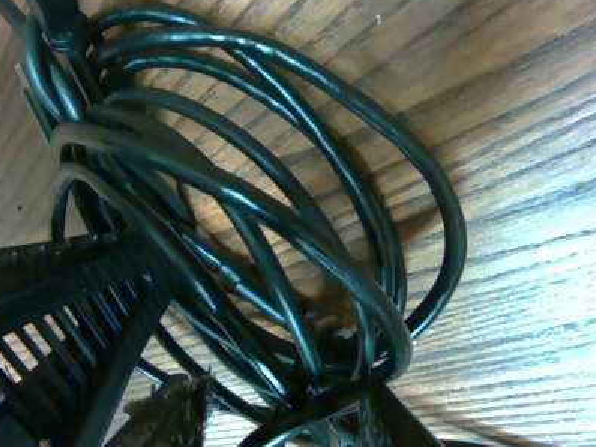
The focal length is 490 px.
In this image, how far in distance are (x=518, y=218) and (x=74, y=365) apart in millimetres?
114

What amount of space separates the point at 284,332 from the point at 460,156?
80mm

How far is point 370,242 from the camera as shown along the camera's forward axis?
0.128m

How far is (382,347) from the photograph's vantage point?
0.411 ft

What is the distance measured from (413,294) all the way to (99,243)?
0.087 meters

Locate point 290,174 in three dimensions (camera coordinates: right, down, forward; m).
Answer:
(-0.002, -0.012, 0.125)

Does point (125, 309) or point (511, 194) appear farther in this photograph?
point (125, 309)

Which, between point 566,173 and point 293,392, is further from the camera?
point 293,392

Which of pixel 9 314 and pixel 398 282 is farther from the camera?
pixel 398 282

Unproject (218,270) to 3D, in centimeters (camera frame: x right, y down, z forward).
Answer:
(-2.4, 1.4, 14.8)

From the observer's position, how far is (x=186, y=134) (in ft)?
0.457

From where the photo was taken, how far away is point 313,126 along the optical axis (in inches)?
4.71

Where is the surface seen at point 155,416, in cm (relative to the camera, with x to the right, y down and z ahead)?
(-2.1, 2.9, 7.2)

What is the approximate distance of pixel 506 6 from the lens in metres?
0.096

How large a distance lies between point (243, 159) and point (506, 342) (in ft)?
0.286

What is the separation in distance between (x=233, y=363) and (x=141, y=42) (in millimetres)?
101

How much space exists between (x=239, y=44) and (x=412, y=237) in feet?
0.213

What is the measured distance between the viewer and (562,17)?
0.093 meters

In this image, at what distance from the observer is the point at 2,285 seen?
0.104 metres

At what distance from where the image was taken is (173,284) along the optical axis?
0.146 metres

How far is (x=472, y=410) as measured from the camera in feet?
0.484
